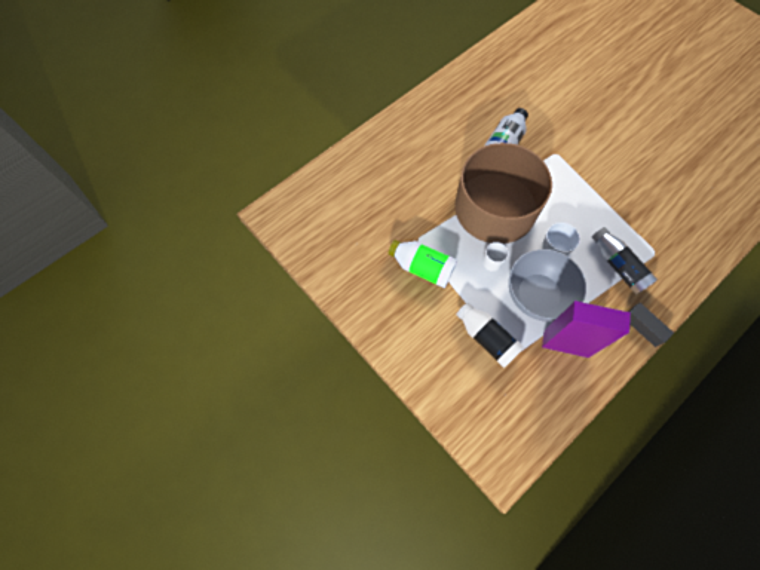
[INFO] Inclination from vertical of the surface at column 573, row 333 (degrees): 0°
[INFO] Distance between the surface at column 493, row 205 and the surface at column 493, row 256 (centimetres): 10.9 centimetres
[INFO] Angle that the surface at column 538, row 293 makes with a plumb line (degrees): 90°
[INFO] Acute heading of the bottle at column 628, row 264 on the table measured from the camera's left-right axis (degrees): 59°
